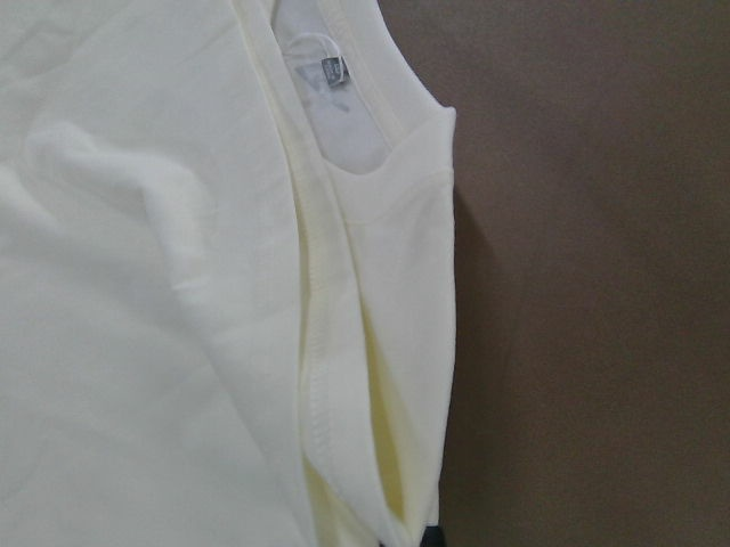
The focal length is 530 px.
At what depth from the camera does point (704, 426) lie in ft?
0.657

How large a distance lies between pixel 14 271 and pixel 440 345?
258 mm

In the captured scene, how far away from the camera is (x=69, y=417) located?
28.9 cm

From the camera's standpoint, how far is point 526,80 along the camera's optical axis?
230 millimetres

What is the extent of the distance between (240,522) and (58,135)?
236 mm

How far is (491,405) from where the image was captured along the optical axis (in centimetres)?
22.4

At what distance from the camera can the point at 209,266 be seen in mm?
252

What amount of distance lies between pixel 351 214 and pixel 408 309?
0.055 metres

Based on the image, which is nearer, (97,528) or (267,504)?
(267,504)

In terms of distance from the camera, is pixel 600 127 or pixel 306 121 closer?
pixel 600 127

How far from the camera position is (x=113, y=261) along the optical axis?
0.285 meters

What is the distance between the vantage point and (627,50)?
21.8cm

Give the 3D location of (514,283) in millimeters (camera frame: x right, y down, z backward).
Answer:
(63, 5, -225)

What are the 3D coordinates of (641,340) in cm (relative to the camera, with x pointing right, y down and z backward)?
(10.9, 2.7, -20.9)

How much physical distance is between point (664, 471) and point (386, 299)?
127mm

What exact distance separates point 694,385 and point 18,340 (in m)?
0.343

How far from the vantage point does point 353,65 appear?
24.7cm

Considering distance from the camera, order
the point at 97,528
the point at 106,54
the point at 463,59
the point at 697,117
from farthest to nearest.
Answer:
the point at 106,54, the point at 97,528, the point at 463,59, the point at 697,117

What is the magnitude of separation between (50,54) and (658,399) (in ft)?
1.213

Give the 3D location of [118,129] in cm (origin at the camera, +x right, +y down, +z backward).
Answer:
(-13.7, -7.8, -29.0)

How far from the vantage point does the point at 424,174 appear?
23.1cm

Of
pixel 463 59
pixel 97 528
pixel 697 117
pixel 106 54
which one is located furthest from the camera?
pixel 106 54

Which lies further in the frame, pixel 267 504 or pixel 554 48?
pixel 267 504
